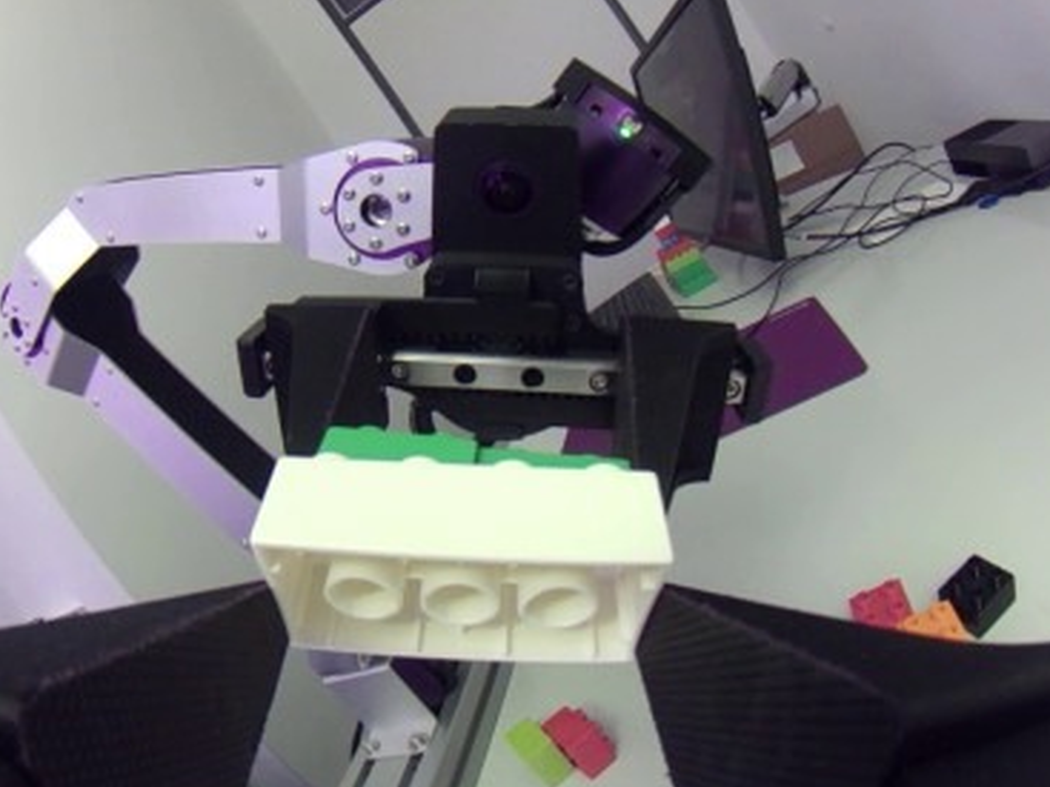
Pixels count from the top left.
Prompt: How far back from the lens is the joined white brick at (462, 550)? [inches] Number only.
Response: 4

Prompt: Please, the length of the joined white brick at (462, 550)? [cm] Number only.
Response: 7

